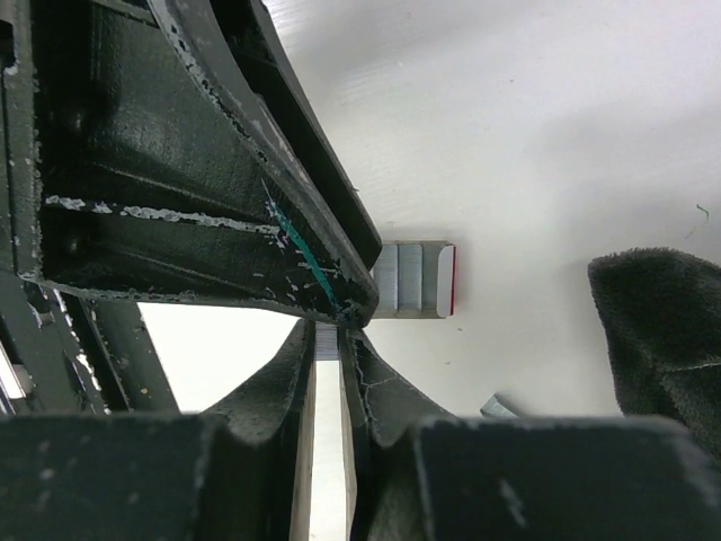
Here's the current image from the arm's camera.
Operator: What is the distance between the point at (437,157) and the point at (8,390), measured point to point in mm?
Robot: Approx. 286mm
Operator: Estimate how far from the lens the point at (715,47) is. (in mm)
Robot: Approx. 241mm
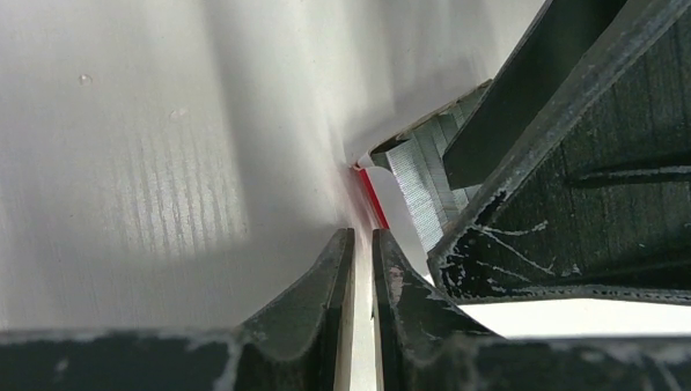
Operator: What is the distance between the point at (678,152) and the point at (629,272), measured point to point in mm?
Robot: Approx. 24mm
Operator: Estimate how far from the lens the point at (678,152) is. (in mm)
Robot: Approx. 77mm
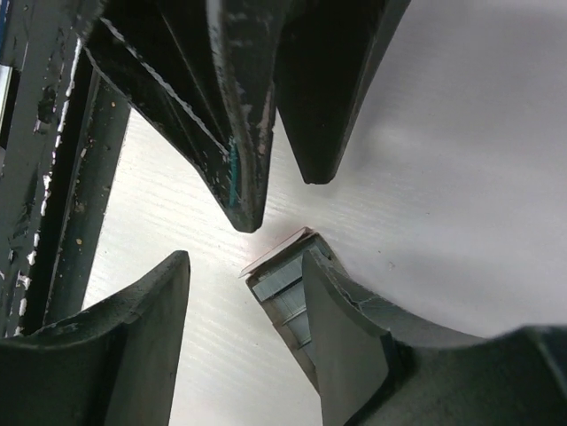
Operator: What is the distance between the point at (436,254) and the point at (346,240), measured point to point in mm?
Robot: Approx. 37mm
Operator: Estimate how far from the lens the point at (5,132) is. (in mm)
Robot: Approx. 221mm
